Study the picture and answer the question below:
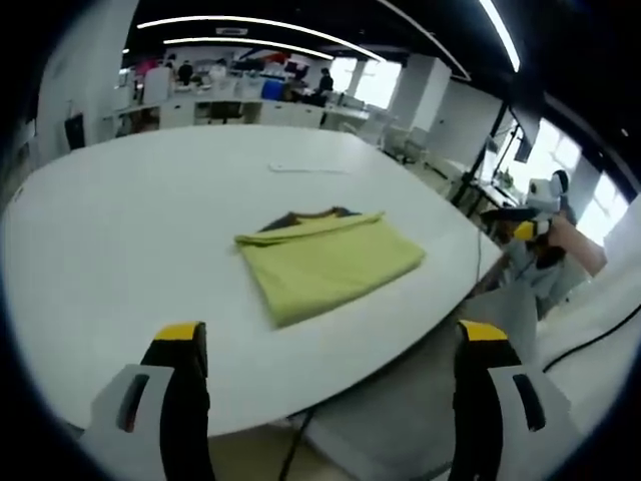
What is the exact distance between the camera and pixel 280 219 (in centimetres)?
43.5

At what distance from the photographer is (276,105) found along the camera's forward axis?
207.2cm

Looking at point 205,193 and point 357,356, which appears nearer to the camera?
point 357,356

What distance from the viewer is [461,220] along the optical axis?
0.753 m

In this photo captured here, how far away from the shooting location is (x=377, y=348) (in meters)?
0.275

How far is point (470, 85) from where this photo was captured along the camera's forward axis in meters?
3.277

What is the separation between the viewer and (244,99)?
1867 mm

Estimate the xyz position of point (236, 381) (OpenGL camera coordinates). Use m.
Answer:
(-0.109, -0.172, -0.189)

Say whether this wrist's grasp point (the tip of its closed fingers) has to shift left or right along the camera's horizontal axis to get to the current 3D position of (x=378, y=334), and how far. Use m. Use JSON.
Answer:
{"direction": "right", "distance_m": 0.077}

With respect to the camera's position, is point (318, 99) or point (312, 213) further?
point (318, 99)

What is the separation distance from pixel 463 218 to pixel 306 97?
2481 millimetres

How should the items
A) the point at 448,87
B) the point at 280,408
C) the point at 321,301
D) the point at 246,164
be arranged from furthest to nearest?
1. the point at 448,87
2. the point at 246,164
3. the point at 321,301
4. the point at 280,408

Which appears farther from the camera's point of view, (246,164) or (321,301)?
(246,164)

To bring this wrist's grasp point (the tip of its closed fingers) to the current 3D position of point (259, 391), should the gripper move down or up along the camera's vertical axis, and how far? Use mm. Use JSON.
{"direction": "down", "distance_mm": 132}

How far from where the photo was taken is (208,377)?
17.9 centimetres

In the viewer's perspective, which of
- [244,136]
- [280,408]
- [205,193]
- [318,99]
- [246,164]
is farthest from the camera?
[318,99]

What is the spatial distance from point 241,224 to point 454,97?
18.852ft

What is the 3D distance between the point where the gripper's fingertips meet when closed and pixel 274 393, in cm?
16.3

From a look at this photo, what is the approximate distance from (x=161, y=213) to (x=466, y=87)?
5925 mm

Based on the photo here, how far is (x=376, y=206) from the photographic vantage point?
0.609 m

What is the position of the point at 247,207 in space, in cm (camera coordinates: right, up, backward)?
(-18.0, 6.1, -44.4)

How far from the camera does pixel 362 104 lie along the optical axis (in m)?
4.354

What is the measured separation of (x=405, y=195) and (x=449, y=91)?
5.342m

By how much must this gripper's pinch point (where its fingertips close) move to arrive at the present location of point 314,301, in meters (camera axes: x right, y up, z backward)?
(-0.019, -0.046, -0.178)

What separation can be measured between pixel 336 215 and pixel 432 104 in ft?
15.454

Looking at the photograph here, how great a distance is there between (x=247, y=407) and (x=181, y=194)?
0.460 metres

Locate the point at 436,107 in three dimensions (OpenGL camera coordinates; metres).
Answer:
(2.388, 2.850, -3.687)
